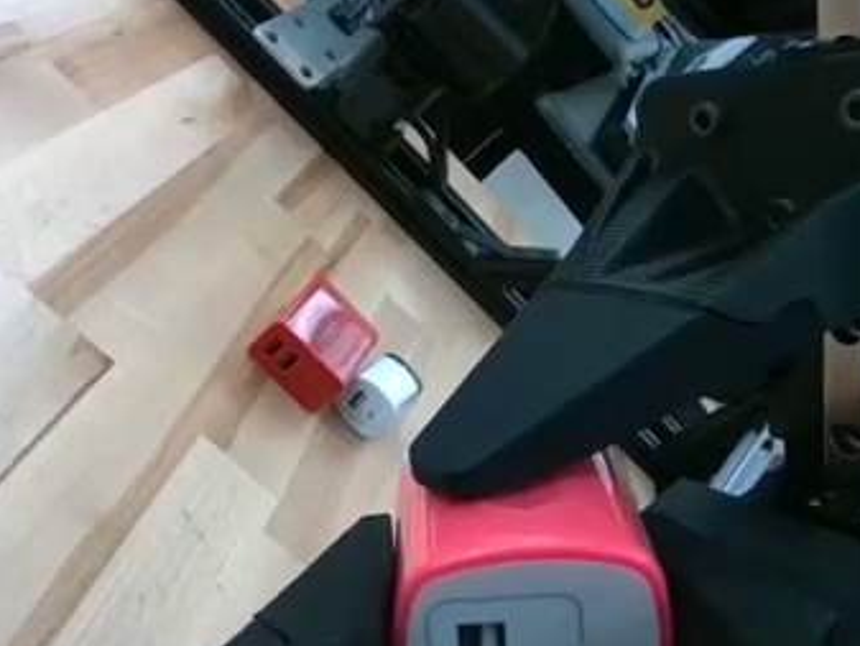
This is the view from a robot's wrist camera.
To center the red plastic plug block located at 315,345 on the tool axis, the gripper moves 74 millimetres to the left and 53 millimetres down.
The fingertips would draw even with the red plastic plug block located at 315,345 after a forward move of 279 millimetres.
